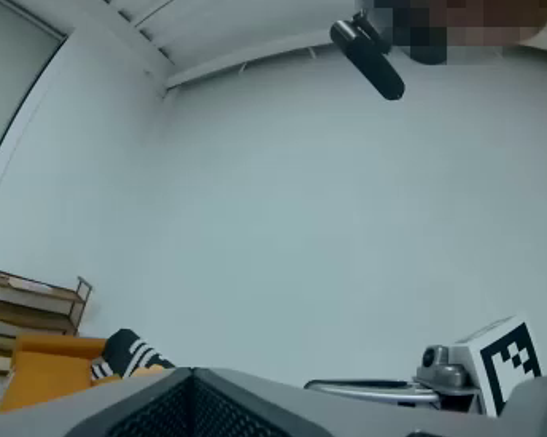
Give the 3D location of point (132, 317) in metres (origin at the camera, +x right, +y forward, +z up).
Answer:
(-0.875, 1.272, -0.633)

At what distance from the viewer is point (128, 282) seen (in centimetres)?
140.4

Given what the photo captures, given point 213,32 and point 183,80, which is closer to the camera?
point 213,32

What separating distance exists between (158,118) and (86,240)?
1298mm

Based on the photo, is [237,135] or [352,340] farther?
[237,135]

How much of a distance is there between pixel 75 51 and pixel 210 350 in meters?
2.31

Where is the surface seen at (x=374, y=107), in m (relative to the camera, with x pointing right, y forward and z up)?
(0.567, 1.315, 0.602)

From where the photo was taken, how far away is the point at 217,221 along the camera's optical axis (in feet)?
4.46

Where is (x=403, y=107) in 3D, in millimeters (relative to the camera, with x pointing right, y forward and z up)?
(702, 1252, 584)

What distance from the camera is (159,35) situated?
5.685ft

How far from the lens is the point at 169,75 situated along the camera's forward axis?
2.04 m

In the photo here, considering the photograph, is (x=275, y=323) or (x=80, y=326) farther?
(x=80, y=326)

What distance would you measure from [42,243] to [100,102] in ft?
4.03

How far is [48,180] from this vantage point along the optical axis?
4.006 feet

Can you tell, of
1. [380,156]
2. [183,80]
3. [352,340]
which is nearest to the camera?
[352,340]

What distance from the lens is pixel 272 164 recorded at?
4.538 feet

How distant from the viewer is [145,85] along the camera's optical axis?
74.73 inches

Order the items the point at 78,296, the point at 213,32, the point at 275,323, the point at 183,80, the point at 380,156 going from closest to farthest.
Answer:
the point at 275,323, the point at 380,156, the point at 78,296, the point at 213,32, the point at 183,80

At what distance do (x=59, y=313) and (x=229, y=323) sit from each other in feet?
4.75

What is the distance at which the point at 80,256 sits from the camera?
1.46 meters

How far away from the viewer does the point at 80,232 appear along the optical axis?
1.46 metres

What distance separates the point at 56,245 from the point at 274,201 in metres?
1.58

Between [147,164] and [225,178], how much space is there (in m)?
0.88
